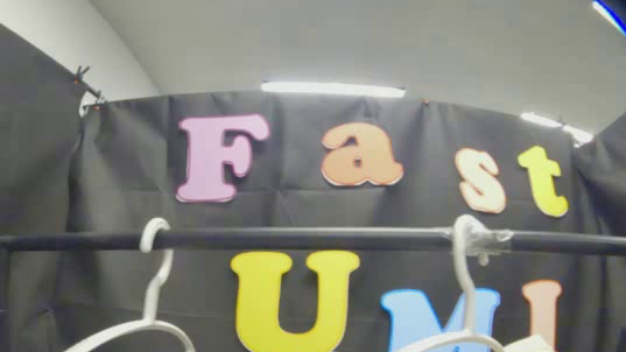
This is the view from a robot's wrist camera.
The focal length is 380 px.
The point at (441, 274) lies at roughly 1.044 meters from the camera.
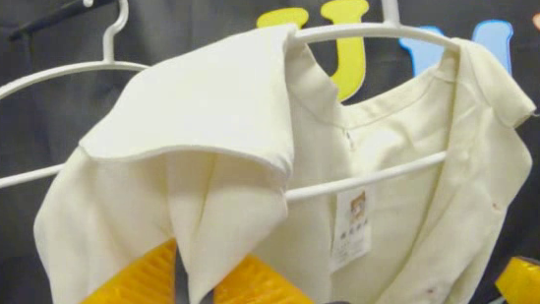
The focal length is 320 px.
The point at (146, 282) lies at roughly 0.104 meters from the camera.
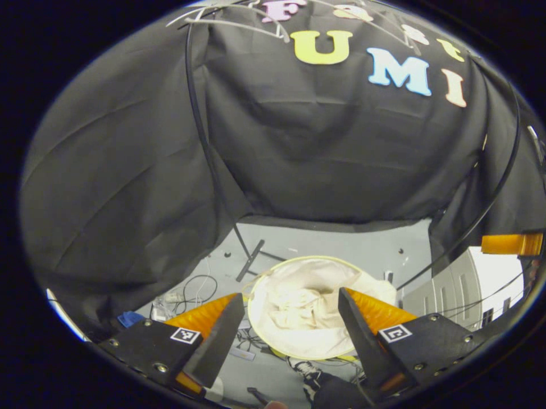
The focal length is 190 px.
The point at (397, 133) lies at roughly 0.380 meters from the camera.
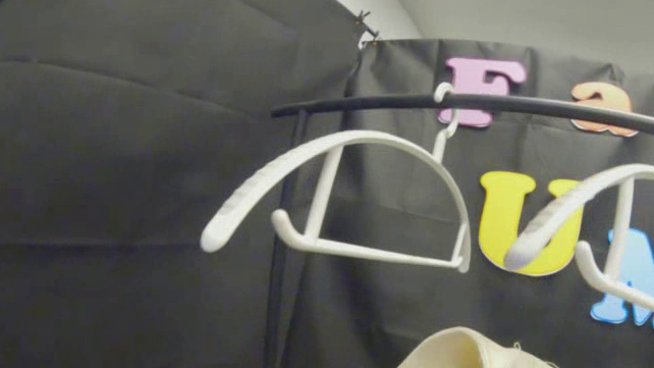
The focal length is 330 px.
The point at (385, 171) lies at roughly 1.066 meters from the camera.
